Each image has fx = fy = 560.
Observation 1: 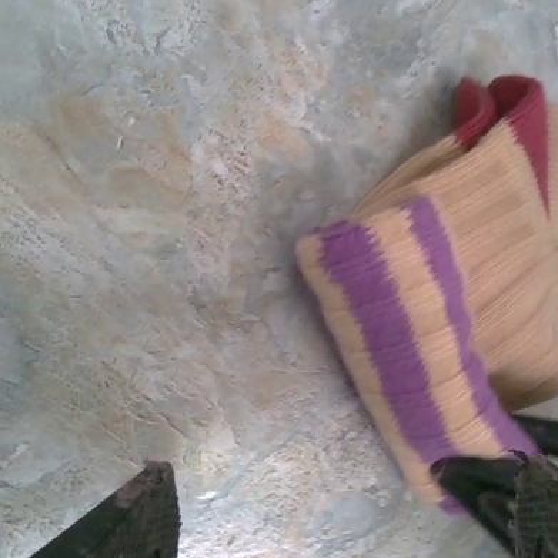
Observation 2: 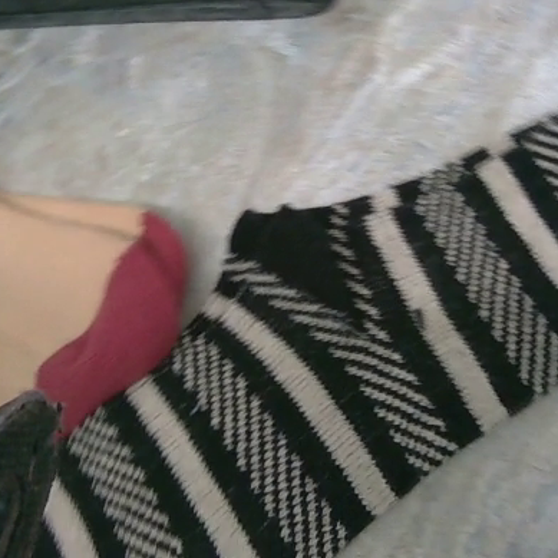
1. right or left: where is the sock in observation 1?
right
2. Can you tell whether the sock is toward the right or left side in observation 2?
right
